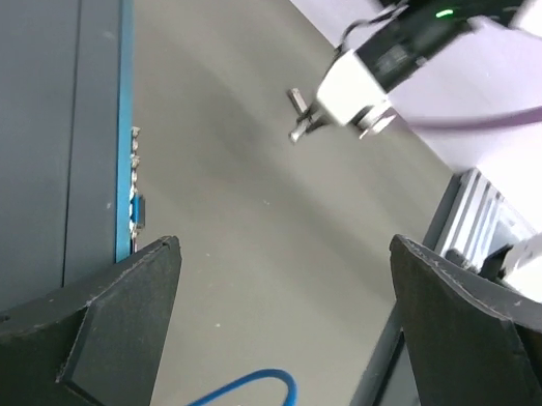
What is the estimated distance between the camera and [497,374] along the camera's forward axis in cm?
7.3

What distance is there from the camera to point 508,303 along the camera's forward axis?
0.276ft

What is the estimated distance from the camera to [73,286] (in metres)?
0.098

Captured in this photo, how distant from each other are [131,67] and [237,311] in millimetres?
358

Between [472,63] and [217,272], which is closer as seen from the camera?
[217,272]

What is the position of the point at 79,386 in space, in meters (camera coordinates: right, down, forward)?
(-0.037, 0.036, 0.080)

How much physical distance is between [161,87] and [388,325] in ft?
1.474

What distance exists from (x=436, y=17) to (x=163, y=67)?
341 millimetres

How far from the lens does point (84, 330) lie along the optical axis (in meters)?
0.082

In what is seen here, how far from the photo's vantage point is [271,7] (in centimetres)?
67.5

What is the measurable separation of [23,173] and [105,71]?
5.1cm

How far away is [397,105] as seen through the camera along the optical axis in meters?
0.794

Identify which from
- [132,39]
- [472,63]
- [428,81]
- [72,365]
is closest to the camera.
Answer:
[72,365]

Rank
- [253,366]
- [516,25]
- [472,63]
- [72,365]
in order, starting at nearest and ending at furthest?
[72,365] < [516,25] < [253,366] < [472,63]

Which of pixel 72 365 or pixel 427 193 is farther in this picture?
pixel 427 193

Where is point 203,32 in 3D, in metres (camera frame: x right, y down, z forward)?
(-0.098, -0.249, 0.587)

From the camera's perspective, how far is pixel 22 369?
0.063m

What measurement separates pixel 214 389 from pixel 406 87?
62.0cm

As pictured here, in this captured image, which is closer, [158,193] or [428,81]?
[158,193]

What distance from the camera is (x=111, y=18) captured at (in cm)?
16.5

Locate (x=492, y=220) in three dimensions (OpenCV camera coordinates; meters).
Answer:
(0.428, 0.033, 0.767)

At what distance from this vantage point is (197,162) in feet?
1.679

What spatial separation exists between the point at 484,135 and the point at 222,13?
1.701ft
